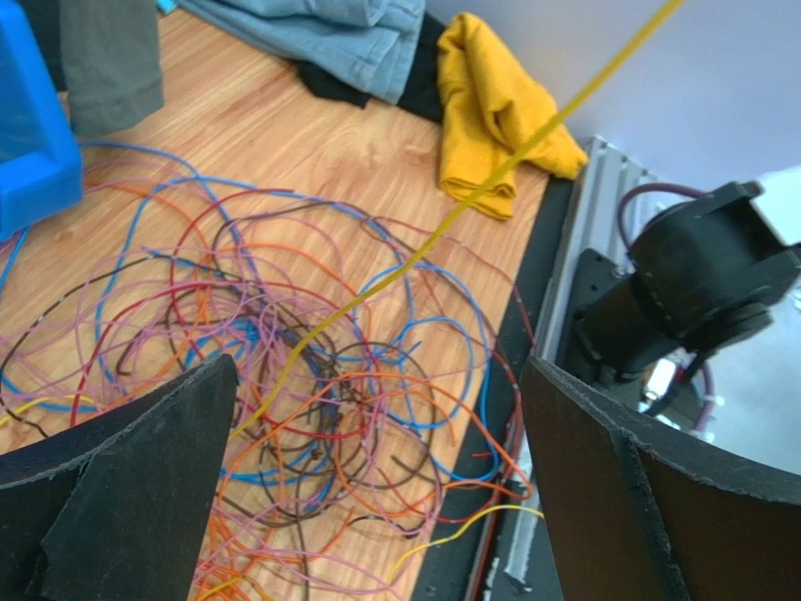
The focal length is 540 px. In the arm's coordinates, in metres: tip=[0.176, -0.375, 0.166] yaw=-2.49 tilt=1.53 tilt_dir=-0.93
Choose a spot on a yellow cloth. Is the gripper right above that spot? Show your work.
Yellow cloth: pixel (500, 105)
Going straight down, the gripper lands at: (261, 519)
Gap right in the picture ≈ 0.144 m
Gap up in the picture ≈ 0.348 m
Picture right, in the arm's axes = (cos(yaw), sin(yaw)) = (cos(-2.49), sin(-2.49)) = (-0.795, -0.606)
Picture up, in the arm's axes = (-sin(yaw), cos(yaw)) = (0.606, -0.795)
Move = gap right * picture right + gap up * picture up = 0.144 * (-0.795, -0.606) + 0.348 * (0.606, -0.795) = (0.096, -0.364) m
New position = tip + move = (0.176, -0.375) + (0.096, -0.364) = (0.272, -0.739) m
Length of the move = sqrt(0.096^2 + (-0.364)^2) = 0.376 m
Lined up (within 0.02 m)? 0.376 >= 0.02, so no
